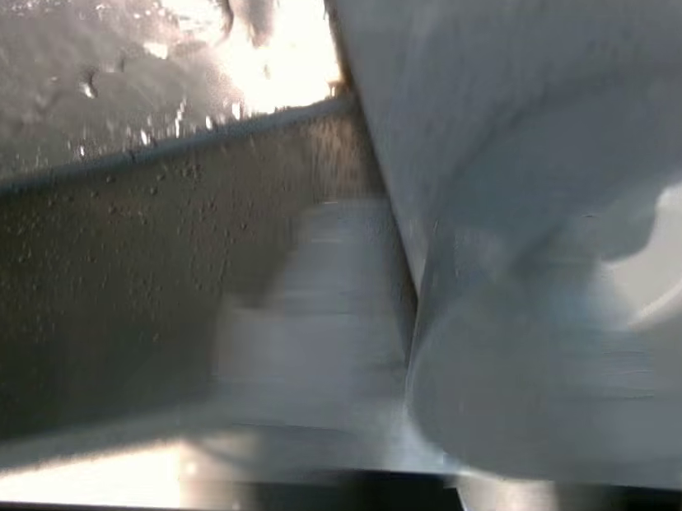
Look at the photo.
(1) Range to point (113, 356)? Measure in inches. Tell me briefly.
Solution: Maybe 11 inches.
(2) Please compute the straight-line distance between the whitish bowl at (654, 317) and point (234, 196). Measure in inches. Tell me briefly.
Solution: Looks like 10 inches.
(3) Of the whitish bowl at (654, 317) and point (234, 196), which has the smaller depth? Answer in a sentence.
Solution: It's the whitish bowl at (654, 317).
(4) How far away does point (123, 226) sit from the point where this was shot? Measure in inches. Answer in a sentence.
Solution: Point (123, 226) sits about 13 inches away.
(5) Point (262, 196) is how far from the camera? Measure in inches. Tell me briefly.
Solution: Around 13 inches.
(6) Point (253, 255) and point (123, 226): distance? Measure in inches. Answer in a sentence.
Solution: That's roughly 4 inches.
